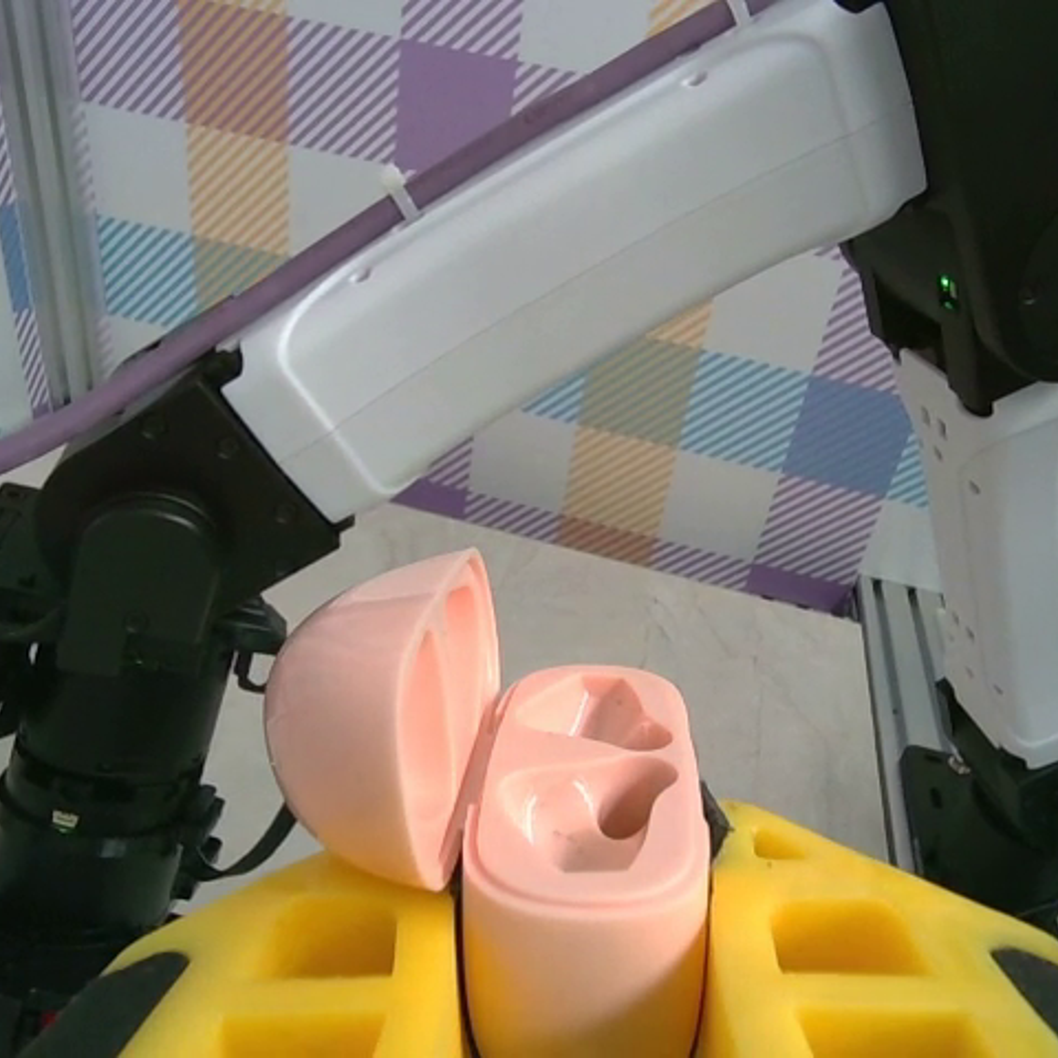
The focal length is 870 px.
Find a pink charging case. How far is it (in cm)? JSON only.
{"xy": [576, 926], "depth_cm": 6.1}
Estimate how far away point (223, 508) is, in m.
0.22
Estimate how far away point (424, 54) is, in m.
0.62
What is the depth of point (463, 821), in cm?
7.4
